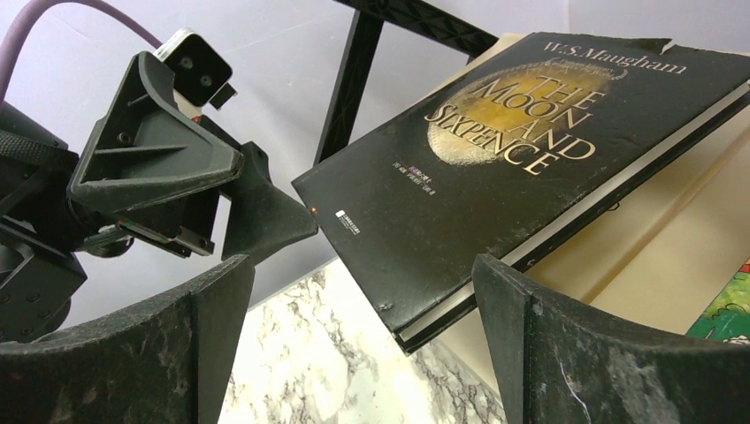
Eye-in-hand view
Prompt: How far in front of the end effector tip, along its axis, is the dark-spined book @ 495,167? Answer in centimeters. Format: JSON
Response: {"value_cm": 5.9}

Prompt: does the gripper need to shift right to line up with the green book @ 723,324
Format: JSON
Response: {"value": true}

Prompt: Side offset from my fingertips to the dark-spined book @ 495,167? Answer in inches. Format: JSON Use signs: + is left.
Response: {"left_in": -2.6}

